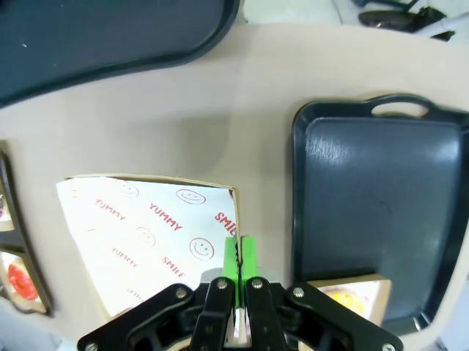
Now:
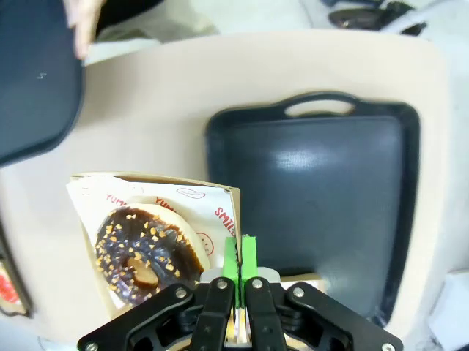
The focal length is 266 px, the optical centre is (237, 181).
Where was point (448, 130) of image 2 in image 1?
out of view
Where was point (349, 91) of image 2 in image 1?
[422, 96]
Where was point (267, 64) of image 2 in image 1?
[351, 60]
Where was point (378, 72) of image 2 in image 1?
[446, 80]
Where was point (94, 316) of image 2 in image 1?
hidden
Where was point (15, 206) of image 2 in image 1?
[41, 196]
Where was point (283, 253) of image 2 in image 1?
[349, 254]
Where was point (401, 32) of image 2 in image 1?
[432, 37]
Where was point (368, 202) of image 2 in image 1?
[429, 205]
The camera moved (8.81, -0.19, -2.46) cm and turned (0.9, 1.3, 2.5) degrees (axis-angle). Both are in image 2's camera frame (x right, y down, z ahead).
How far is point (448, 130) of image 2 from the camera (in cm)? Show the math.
Same point in image 1: out of view, so can't triangulate
Estimated depth ≈ 31.3 cm
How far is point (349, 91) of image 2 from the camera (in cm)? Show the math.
Same point in image 1: (422, 96)
Lens distortion: too large to triangulate
Estimated depth ≈ 31.1 cm
